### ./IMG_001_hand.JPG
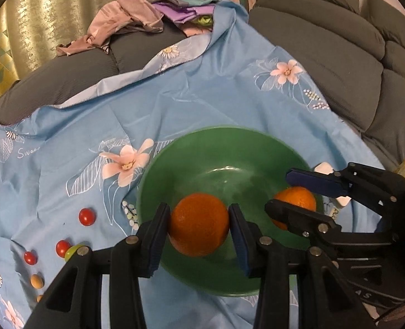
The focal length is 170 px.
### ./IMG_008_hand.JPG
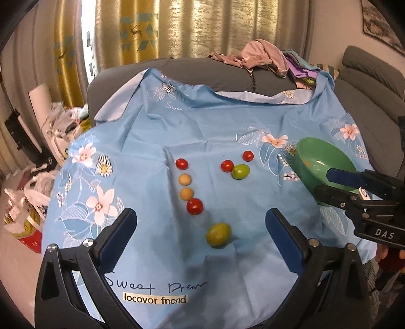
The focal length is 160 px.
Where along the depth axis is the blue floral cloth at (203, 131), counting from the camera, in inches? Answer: 17.9 in
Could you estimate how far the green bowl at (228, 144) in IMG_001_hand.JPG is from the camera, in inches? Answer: 9.7 in
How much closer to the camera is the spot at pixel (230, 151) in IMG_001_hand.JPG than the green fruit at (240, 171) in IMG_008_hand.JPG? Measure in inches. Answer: 3.1 in
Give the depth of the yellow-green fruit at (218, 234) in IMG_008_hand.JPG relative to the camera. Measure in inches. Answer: 8.7 in
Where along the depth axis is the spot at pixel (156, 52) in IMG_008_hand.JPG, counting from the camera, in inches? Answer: 31.7 in
